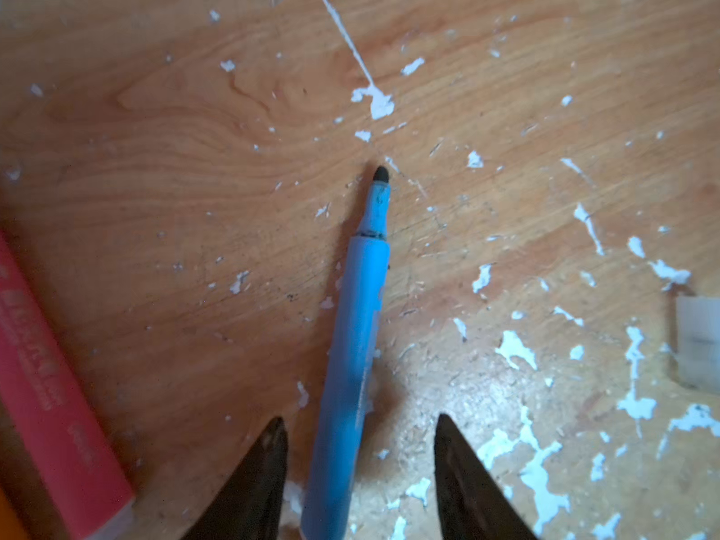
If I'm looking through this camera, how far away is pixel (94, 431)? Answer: 96 millimetres.
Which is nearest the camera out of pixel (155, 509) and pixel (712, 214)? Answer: Pixel (155, 509).
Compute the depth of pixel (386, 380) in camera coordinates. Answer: 116 millimetres.
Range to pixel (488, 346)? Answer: 122 millimetres.
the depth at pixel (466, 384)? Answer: 121 millimetres.
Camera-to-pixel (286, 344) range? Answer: 111 millimetres.
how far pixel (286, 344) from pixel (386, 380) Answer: 39 millimetres.
